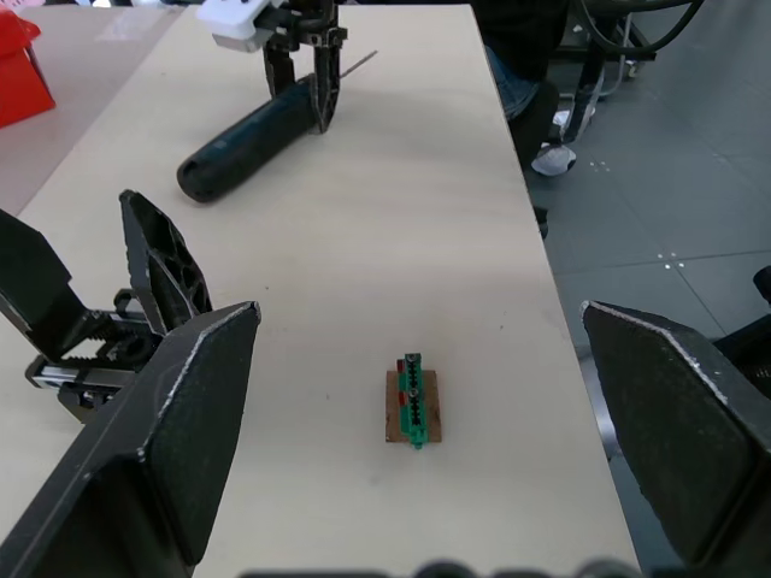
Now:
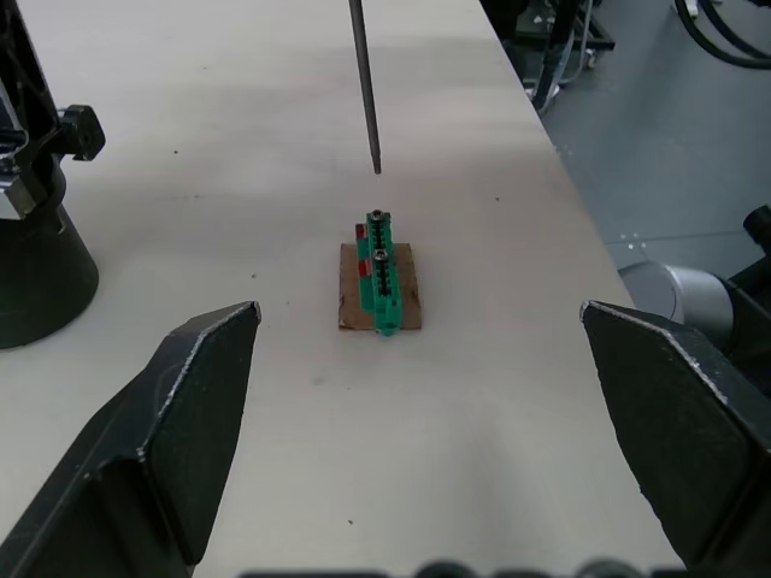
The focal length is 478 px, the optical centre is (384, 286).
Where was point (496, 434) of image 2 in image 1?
[489, 524]
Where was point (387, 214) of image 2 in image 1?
[418, 355]
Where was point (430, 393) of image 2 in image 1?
[446, 493]
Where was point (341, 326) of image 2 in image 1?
[386, 440]
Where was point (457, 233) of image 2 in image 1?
[470, 359]
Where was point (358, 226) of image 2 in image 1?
[399, 362]
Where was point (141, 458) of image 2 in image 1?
on the gripper
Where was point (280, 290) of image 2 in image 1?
[345, 410]
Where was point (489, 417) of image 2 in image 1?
[485, 512]
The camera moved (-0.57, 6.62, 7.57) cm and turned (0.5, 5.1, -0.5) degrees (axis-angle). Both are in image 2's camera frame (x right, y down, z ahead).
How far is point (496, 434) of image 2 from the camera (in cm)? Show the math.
Match in image 1: (489, 524)
Lens distortion: small
Corrected for the turn = (489, 524) rotated by (-0.5, -5.1, 0.5) degrees = (443, 526)
Disparity in y = 526 - 434 = 92 px
Pixels from centre = 526 - 286 = 240 px
Depth = (focal length · move down - pixels from centre · move ahead) / disparity = (478 · 6.62 - 240 · 7.57) / 92 = (3164.36 - 1816.8) / 92 = 1347.56 / 92 = 14.6 cm
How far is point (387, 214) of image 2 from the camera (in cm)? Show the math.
Match in image 1: (418, 355)
Lens distortion: small
Corrected for the turn = (418, 355) rotated by (-0.5, -5.1, 0.5) degrees = (375, 359)
Disparity in y = 359 - 214 = 145 px
Pixels from centre = 359 - 286 = 73 px
Depth = (focal length · move down - pixels from centre · move ahead) / disparity = (478 · 6.62 - 73 · 7.57) / 145 = (3164.36 - 552.61) / 145 = 2611.75 / 145 = 18.0 cm
